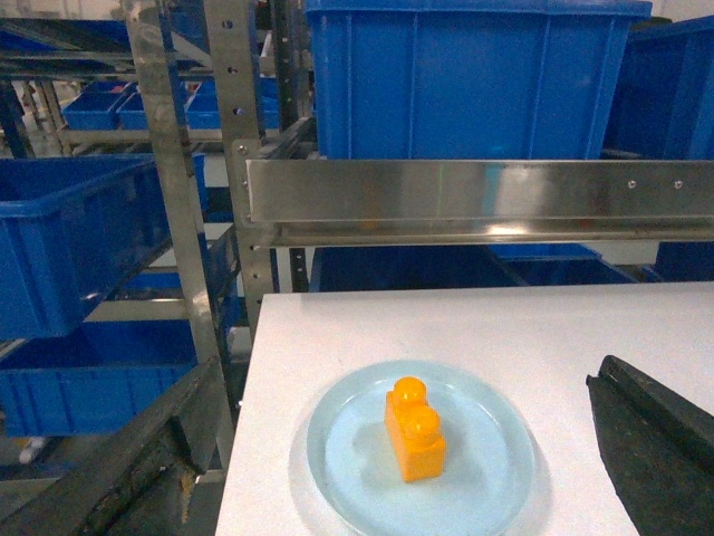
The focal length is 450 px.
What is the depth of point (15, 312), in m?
0.53
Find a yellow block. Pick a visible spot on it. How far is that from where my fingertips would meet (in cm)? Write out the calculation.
Where the fingertips would meet: at (406, 379), depth: about 10.0 cm
Yellow block: at (415, 430), depth: about 32.7 cm
Ahead = object depth - fingertip depth = 32.7 - 10.0 = 22.7 cm
Right of the fingertips: about 2.6 cm
Down from the fingertips: about 8.9 cm
Straight-line distance = sqrt(ahead^2 + right^2 + down^2) = sqrt(22.7^2 + 2.6^2 + 8.9^2) = 24.5 cm
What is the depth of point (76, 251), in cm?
57.2
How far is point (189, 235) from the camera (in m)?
0.63
